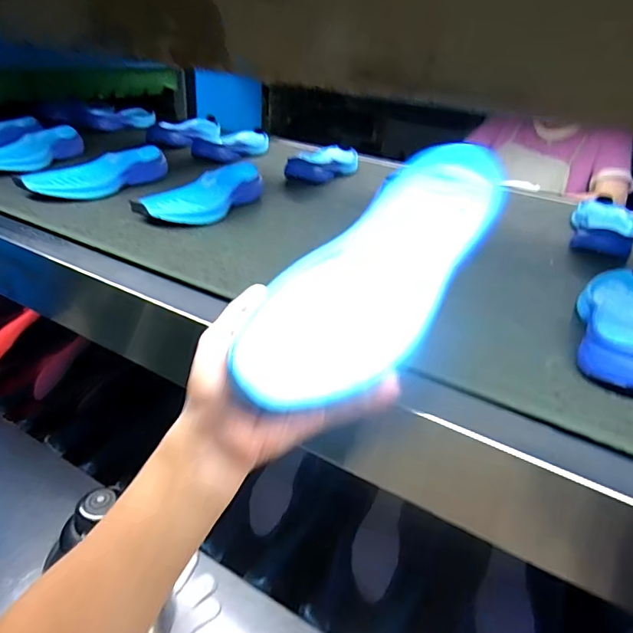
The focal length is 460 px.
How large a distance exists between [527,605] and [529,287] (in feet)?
1.460

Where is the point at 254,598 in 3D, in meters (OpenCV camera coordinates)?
(-0.081, 0.372, 0.606)

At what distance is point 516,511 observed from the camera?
2.340 ft

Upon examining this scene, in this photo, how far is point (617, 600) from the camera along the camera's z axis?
62.5cm

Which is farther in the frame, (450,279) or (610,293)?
(610,293)

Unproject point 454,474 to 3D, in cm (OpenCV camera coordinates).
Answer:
(22.3, 25.7, 74.5)

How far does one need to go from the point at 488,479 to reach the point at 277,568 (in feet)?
1.176

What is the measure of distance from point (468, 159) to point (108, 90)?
1.028m

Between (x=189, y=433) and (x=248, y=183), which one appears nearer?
(x=189, y=433)

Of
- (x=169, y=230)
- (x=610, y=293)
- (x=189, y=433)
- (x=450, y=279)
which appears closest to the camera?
(x=189, y=433)

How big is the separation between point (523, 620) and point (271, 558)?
361 millimetres

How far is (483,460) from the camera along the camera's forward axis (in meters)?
0.742

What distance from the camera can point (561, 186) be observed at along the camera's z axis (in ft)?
3.933

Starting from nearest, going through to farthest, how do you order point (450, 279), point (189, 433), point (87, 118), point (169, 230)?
point (189, 433)
point (450, 279)
point (169, 230)
point (87, 118)

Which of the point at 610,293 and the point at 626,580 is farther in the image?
the point at 626,580

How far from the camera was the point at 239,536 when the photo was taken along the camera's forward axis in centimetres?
72.5

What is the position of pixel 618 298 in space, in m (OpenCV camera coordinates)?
(0.343, -0.021, 0.523)

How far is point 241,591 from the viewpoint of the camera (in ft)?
2.005

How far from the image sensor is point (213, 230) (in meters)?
0.637

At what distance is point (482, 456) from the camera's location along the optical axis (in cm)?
74.5

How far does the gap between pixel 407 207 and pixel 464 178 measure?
0.051 m

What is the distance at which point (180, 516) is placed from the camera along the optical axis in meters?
0.259

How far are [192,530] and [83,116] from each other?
108.4 centimetres
